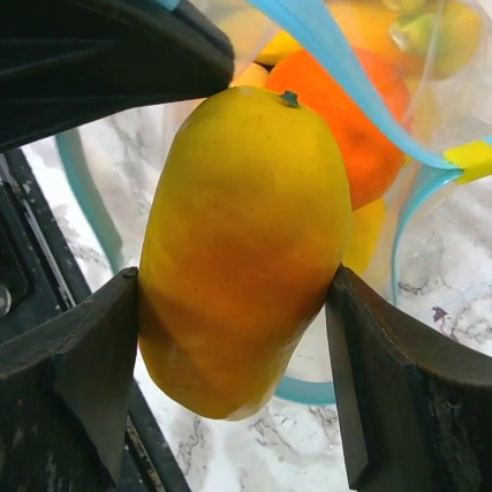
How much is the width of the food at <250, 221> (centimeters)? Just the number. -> 5.2
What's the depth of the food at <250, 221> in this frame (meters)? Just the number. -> 0.111
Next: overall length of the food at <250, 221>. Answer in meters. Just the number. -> 0.098
